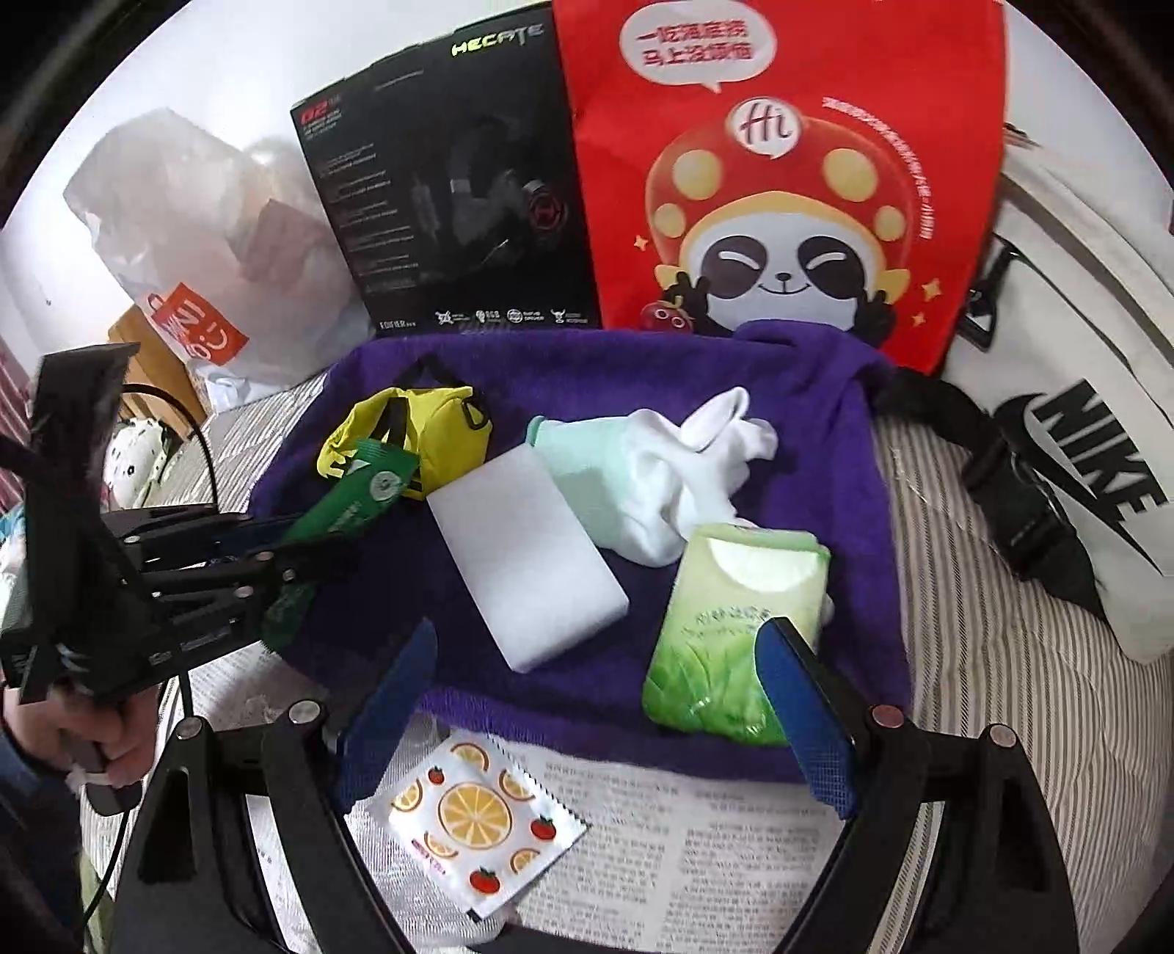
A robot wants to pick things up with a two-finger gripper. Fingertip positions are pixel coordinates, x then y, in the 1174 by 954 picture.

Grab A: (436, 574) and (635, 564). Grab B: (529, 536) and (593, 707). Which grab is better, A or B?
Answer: A

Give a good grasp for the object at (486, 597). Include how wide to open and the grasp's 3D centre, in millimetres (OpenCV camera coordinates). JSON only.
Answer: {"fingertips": [[461, 616], [609, 533]], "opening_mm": 73, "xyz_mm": [-26, 32, 187]}

